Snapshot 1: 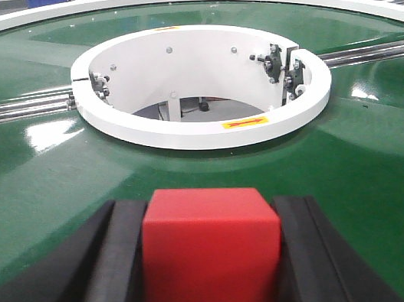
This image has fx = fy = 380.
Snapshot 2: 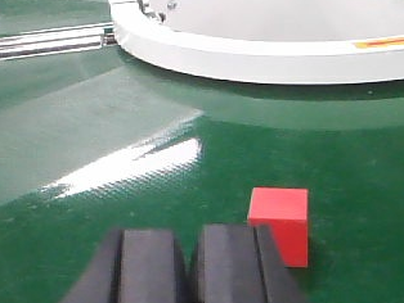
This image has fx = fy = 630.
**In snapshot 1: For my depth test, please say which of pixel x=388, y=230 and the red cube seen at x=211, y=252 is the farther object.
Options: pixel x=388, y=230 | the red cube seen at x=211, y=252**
pixel x=388, y=230

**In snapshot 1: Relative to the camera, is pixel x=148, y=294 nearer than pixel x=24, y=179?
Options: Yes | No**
Yes

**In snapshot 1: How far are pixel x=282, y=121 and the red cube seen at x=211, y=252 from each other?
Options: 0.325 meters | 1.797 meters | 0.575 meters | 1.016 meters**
0.575 meters

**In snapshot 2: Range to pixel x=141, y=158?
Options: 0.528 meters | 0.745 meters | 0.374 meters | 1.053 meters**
0.528 meters

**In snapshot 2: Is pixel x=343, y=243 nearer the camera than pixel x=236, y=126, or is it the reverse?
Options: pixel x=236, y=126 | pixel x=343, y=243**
pixel x=343, y=243

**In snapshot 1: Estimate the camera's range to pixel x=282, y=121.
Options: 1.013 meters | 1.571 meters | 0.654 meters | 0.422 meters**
0.654 meters

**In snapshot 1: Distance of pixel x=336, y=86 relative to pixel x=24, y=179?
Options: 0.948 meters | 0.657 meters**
0.657 meters

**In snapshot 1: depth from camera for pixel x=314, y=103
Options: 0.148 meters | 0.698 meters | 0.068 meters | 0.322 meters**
0.698 meters

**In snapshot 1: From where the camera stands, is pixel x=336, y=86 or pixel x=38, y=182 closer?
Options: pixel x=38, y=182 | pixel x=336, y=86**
pixel x=38, y=182

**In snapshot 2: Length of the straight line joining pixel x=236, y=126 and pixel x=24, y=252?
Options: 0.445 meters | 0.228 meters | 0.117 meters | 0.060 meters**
0.228 meters

